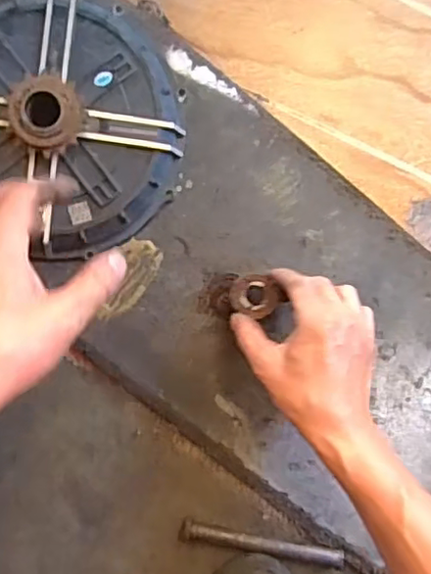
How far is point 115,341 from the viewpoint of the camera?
21.08 inches

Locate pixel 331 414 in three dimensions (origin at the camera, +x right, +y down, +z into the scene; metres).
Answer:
(0.084, 0.093, 0.441)

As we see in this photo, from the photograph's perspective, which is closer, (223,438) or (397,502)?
(397,502)

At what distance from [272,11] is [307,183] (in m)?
0.187

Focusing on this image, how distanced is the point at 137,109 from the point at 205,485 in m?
0.327

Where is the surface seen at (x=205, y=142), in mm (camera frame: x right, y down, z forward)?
(-9, -121, 540)

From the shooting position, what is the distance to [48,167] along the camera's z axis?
1.653ft

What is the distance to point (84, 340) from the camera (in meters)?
0.532

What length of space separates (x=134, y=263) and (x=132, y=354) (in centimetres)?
7.9

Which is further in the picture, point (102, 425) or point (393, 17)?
point (393, 17)

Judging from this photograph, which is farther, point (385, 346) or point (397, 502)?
point (385, 346)

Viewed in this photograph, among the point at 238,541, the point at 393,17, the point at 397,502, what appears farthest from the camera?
the point at 393,17

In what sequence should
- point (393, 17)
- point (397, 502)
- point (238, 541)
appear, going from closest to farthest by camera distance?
point (397, 502)
point (238, 541)
point (393, 17)

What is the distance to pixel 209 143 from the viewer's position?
54.1 centimetres

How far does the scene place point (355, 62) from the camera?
617mm

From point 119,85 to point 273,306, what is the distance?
218 millimetres

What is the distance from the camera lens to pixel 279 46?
2.024ft

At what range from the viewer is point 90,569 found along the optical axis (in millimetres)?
531

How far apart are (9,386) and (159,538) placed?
30.1 centimetres

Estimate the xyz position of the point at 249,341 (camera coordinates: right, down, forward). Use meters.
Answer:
(0.026, 0.044, 0.488)

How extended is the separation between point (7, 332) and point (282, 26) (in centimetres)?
44.6

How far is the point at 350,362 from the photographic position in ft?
1.502

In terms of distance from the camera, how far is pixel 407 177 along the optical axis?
2.080 ft
